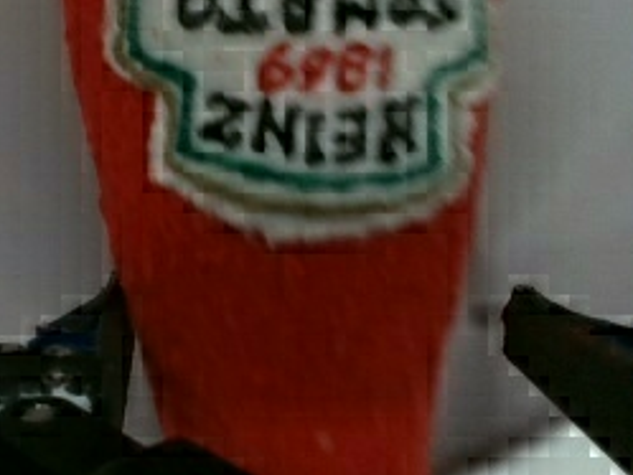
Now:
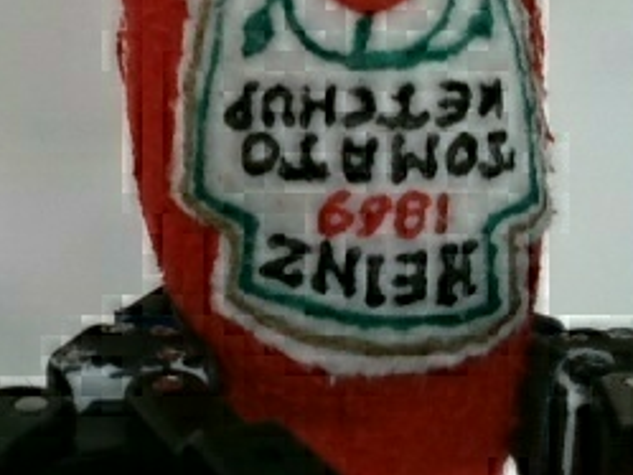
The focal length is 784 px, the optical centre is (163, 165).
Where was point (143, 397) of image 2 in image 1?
on the gripper
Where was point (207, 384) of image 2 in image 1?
on the gripper
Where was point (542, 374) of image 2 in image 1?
on the gripper
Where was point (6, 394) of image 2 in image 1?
on the gripper
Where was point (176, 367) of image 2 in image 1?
on the gripper
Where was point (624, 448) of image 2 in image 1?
on the gripper
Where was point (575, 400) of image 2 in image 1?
on the gripper
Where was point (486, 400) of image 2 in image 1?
on the gripper
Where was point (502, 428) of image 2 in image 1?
on the gripper
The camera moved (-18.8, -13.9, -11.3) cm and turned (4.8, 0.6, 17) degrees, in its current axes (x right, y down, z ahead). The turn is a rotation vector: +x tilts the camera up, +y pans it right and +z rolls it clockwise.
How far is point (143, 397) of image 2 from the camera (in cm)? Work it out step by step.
In image 1: it moves with the camera, so can't triangulate
Estimated depth: about 10.7 cm
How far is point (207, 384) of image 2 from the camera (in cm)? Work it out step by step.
In image 1: it moves with the camera, so can't triangulate
Estimated depth: about 11.3 cm
